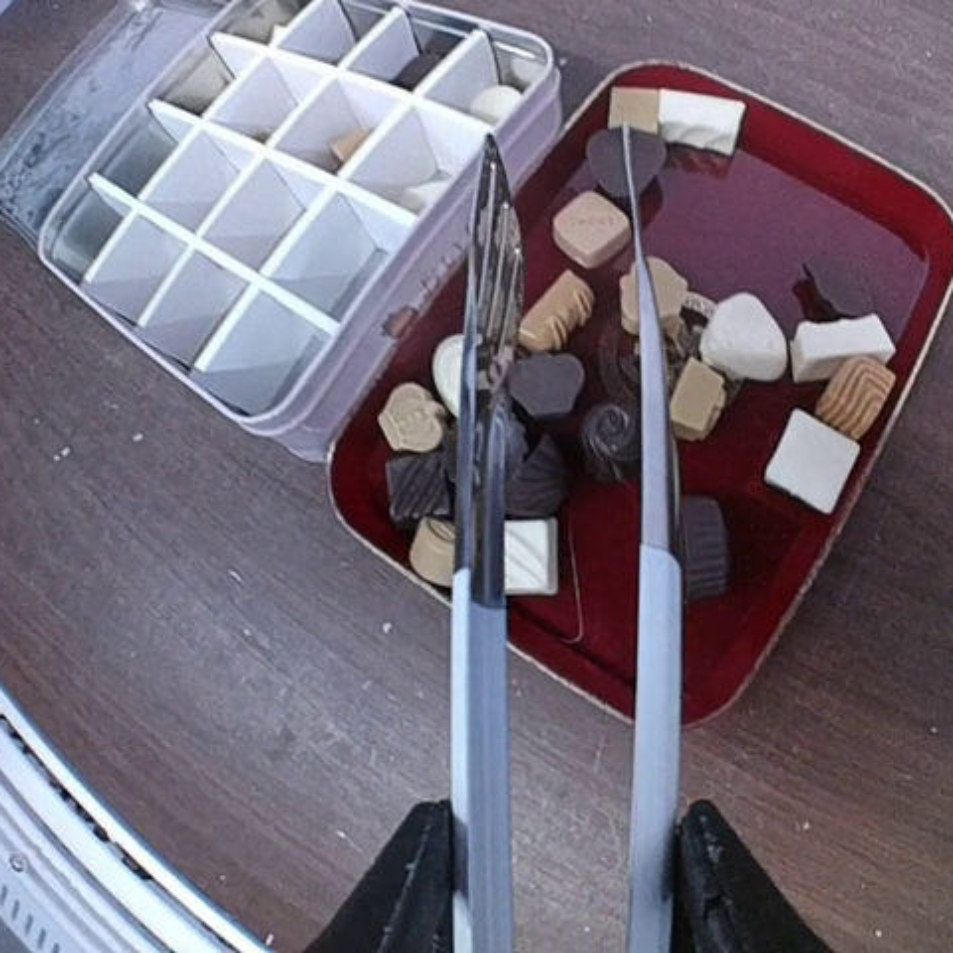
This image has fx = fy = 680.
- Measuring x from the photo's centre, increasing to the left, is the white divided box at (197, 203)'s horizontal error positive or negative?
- positive
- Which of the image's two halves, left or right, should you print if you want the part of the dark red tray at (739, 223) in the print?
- right
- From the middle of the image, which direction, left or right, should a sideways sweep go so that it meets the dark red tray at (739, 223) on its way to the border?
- right
